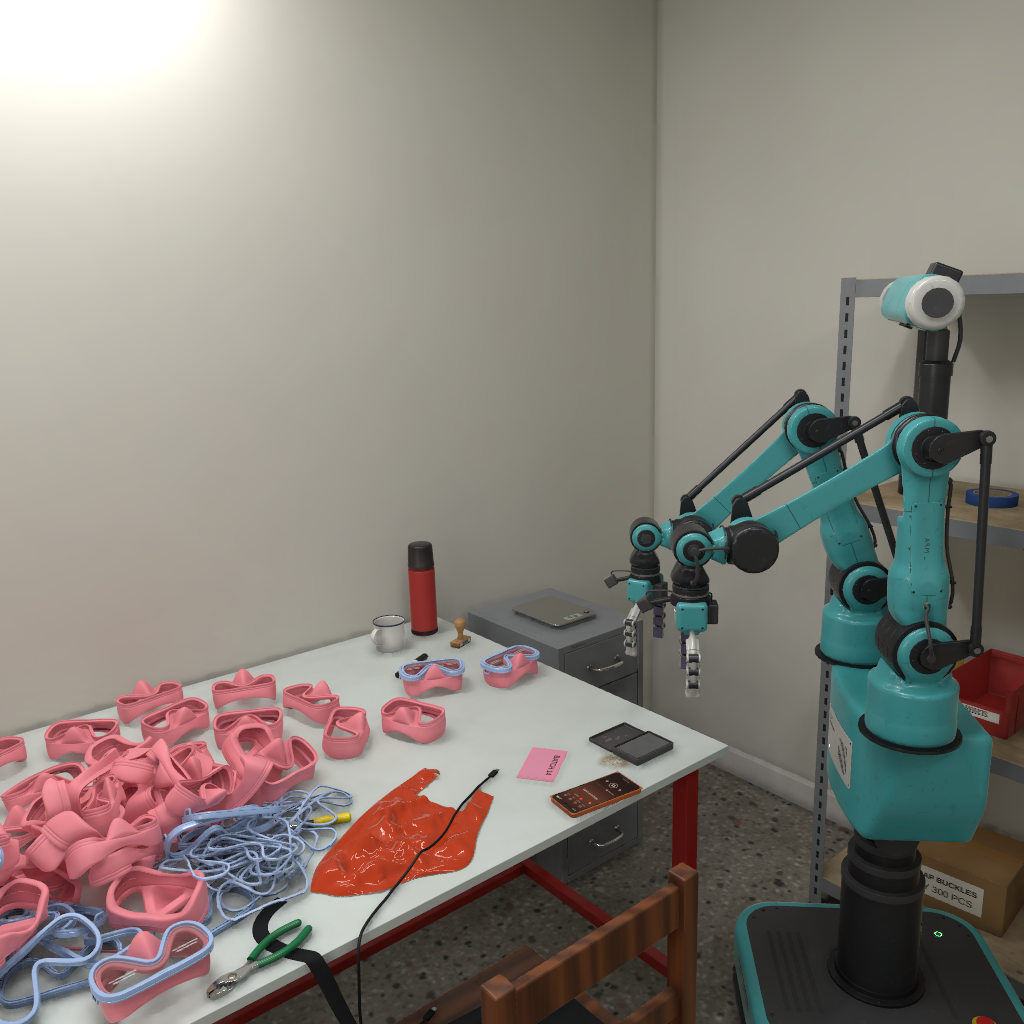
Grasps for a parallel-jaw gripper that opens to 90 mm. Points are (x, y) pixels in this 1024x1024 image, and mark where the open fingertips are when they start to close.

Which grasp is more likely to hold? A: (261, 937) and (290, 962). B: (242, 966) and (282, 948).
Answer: A

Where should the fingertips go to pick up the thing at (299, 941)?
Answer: [[250, 945], [289, 965]]

